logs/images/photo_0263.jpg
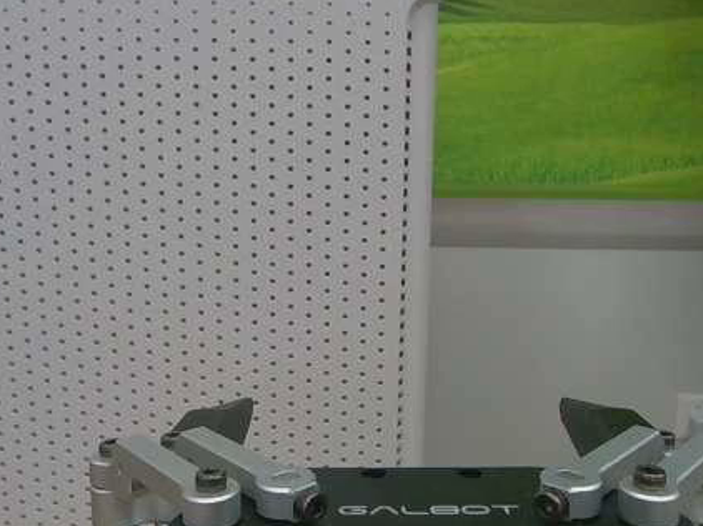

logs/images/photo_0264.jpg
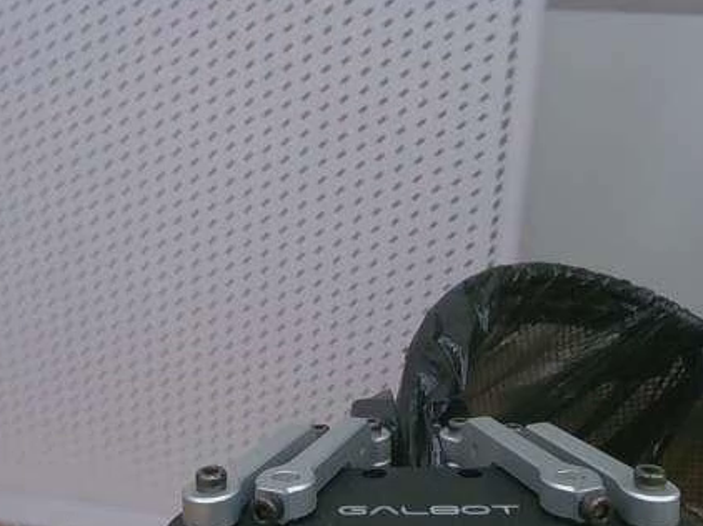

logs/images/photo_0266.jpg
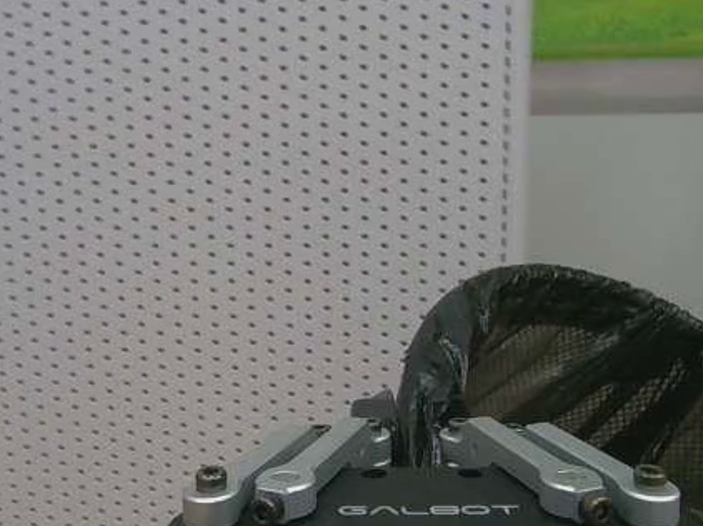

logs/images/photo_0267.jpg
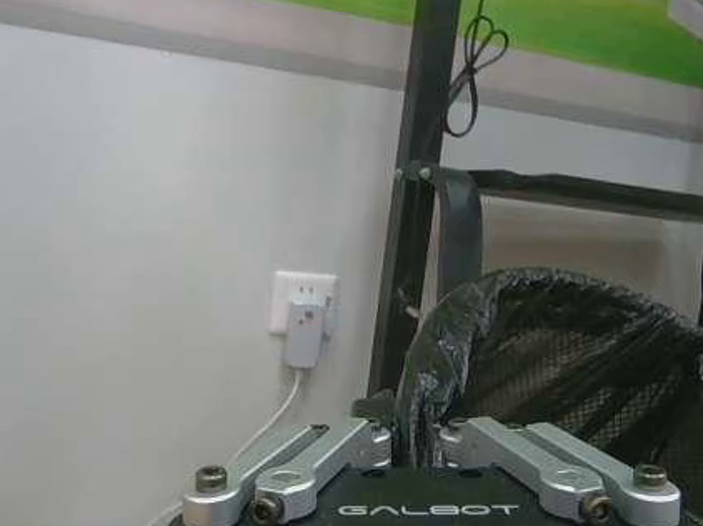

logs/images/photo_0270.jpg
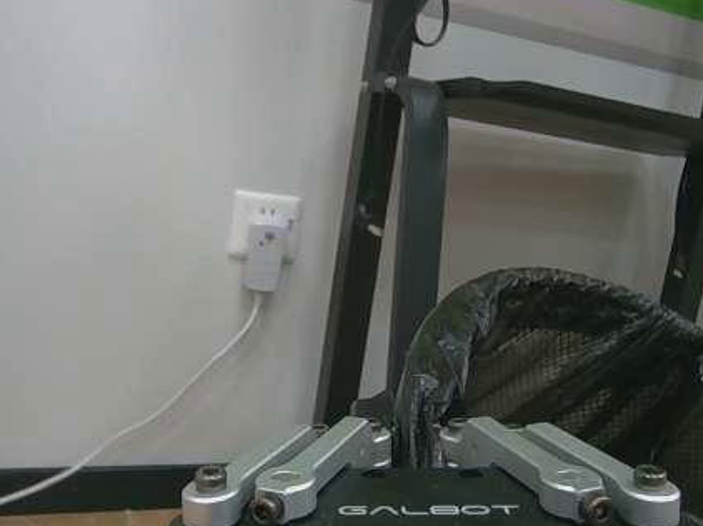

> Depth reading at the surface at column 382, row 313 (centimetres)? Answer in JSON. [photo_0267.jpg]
{"result_cm": 78.1}
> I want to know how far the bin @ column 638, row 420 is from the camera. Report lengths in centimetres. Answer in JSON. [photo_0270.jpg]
{"result_cm": 27.7}
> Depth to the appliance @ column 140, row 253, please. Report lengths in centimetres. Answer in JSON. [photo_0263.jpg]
{"result_cm": 62.2}
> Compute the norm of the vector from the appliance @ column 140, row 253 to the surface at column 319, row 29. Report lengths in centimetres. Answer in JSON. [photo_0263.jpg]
{"result_cm": 26.4}
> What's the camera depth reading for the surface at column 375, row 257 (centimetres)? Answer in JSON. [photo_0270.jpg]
{"result_cm": 74.4}
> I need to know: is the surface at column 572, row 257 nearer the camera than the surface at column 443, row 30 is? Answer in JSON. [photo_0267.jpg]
{"result": false}
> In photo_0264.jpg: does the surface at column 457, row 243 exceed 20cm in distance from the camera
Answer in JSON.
{"result": true}
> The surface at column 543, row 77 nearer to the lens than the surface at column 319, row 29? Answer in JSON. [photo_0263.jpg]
{"result": false}
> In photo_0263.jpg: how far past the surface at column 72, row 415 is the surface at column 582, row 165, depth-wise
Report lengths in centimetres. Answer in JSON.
{"result_cm": 43.3}
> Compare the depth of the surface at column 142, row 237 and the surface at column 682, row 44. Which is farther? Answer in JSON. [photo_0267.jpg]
{"result": "surface at column 682, row 44"}
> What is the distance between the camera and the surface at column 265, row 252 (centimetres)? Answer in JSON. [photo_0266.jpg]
{"result_cm": 58.5}
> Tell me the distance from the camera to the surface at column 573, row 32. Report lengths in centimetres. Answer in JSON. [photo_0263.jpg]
{"result_cm": 105.1}
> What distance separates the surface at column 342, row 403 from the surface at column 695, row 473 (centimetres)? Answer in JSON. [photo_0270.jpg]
{"result_cm": 54.3}
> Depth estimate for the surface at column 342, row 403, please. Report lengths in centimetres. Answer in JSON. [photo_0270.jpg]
{"result_cm": 78.2}
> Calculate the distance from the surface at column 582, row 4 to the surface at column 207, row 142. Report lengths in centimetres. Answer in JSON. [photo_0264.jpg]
{"result_cm": 68.3}
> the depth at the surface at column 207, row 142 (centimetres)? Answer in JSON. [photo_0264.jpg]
{"result_cm": 60.0}
